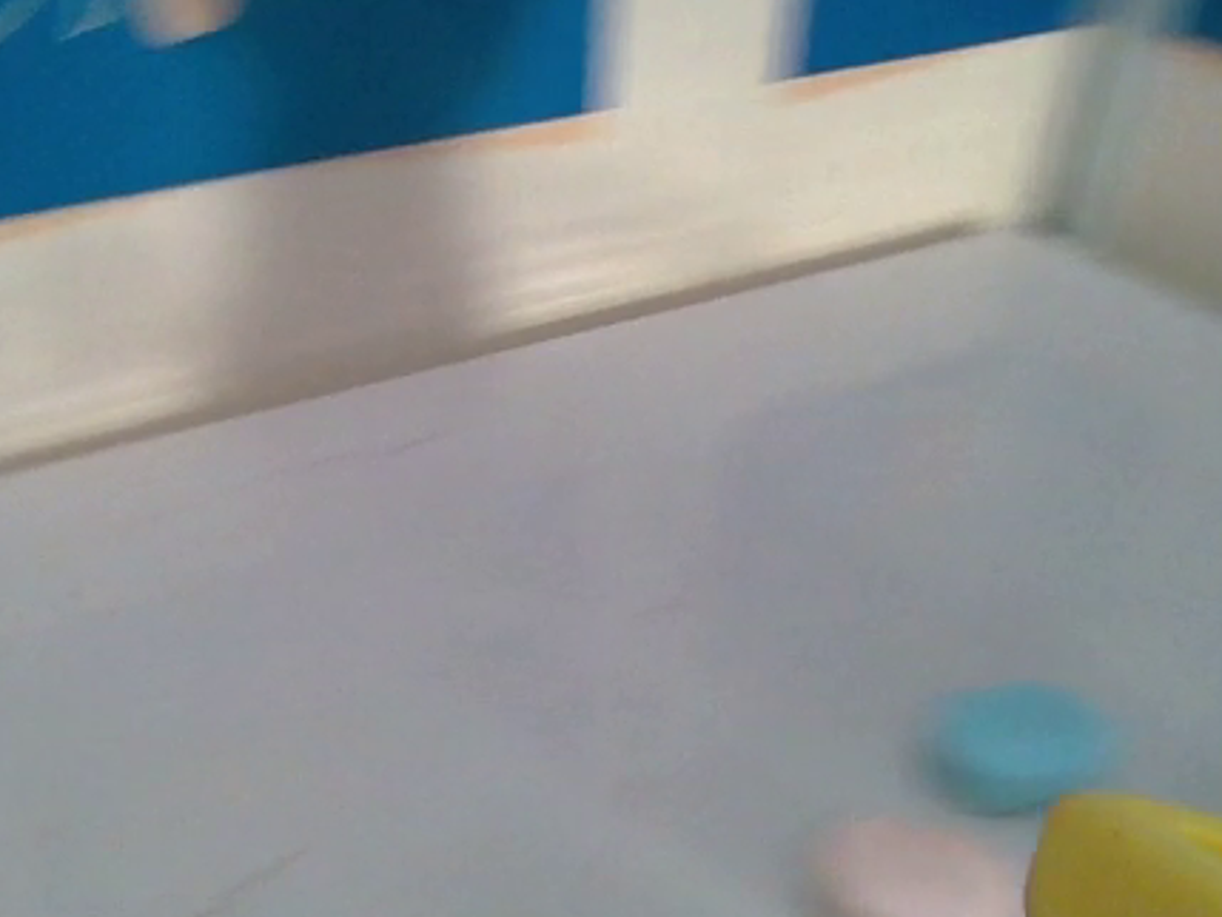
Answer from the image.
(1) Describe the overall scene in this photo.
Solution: This is a blurry, tilted view of a pale grey surface bordered by a low cream-coloured edge, with bright blue areas beyond it. A few smooth, rounded things in soft colours are grouped toward the lower right. Most of the surface is empty apart from faint marks and shadows.
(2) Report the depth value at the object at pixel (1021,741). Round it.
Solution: Its depth is about 39cm.
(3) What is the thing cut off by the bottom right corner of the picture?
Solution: A smooth yellow object, possibly a gripper finger
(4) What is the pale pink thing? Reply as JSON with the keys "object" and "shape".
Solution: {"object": "smooth pebble-like item, exact identity unclear", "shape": "rounded"}
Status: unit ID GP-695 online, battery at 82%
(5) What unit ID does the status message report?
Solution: The unit ID reported is GP-695.
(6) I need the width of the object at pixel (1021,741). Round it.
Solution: 6cm
